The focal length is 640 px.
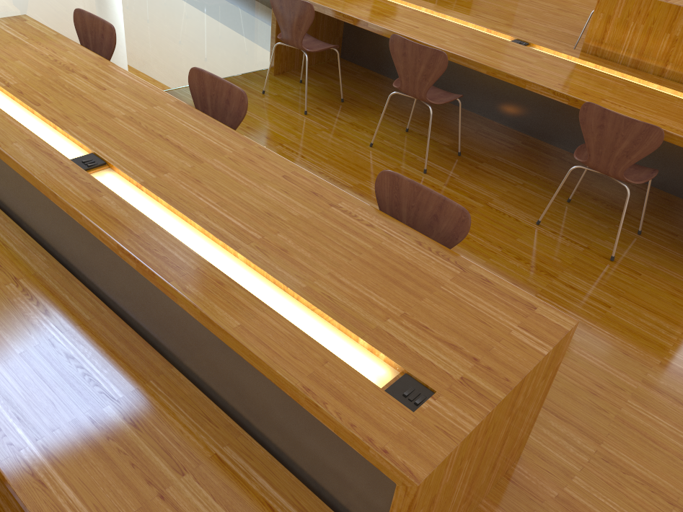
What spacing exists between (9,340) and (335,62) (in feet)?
12.1

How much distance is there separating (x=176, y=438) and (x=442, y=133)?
2.97m

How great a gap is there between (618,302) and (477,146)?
1522 millimetres

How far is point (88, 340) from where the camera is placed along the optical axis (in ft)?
6.43

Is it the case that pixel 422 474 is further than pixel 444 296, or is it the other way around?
pixel 444 296

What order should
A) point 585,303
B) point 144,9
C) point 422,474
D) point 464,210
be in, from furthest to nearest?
point 144,9 > point 585,303 > point 464,210 > point 422,474

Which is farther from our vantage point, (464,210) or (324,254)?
(464,210)

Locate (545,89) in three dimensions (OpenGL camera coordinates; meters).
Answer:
(1.05, 0.86, -3.31)

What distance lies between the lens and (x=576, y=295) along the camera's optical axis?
2899mm

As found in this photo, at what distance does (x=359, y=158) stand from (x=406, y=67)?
22.8 inches

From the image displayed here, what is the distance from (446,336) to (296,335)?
394mm

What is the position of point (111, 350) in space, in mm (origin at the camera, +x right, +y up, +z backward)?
(-698, -288, -1934)

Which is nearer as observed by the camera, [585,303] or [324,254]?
[324,254]

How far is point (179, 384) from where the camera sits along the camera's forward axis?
1.86 meters

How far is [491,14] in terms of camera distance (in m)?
5.24

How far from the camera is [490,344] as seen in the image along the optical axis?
167 centimetres

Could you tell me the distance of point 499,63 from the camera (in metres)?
3.53

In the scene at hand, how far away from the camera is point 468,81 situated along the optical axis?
4.43 meters

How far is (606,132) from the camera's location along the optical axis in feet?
9.63

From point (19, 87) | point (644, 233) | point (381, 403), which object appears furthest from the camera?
point (644, 233)

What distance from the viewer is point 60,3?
11.5 feet

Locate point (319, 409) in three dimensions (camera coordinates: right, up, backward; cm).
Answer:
(-5, -35, -145)

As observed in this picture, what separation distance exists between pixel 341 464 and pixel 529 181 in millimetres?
2664
